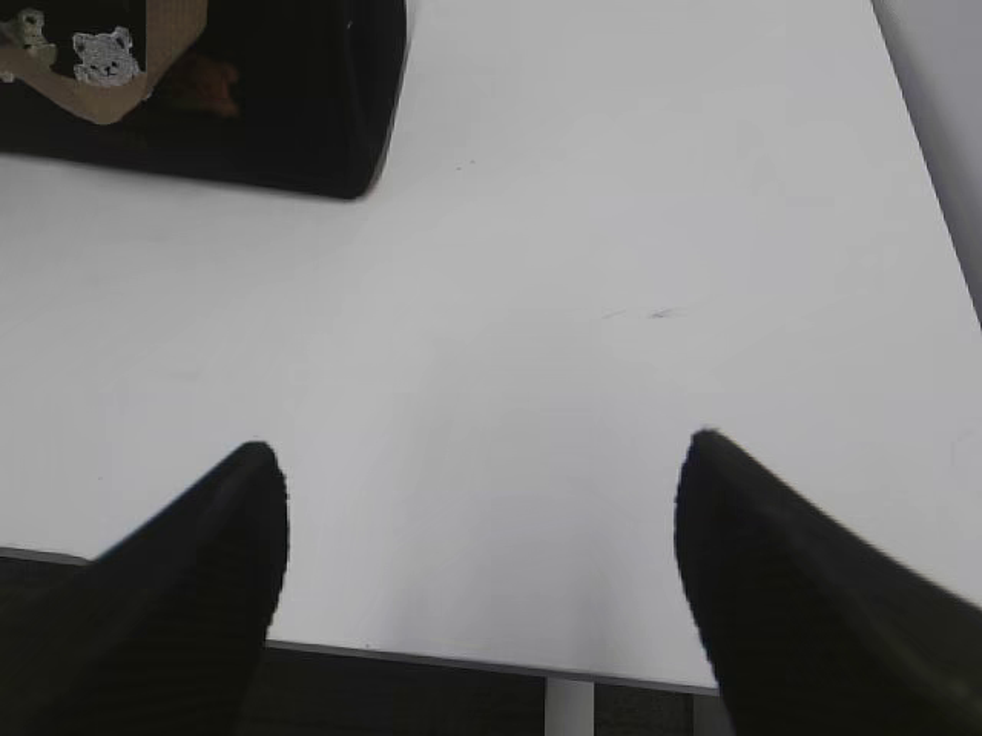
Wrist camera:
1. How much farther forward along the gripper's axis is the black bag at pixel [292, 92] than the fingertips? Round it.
About 11 in.
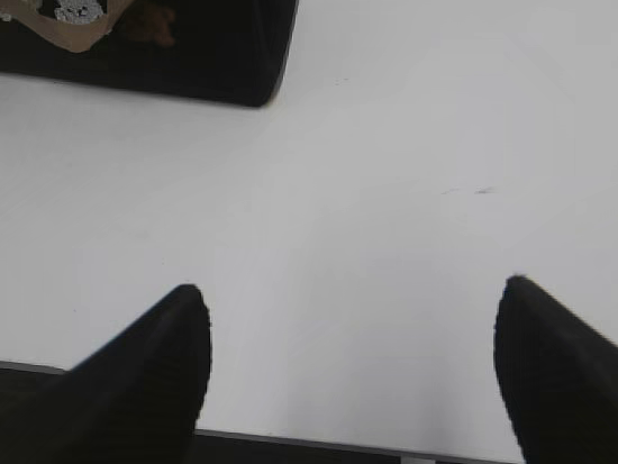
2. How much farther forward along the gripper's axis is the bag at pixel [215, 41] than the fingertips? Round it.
About 11 in.
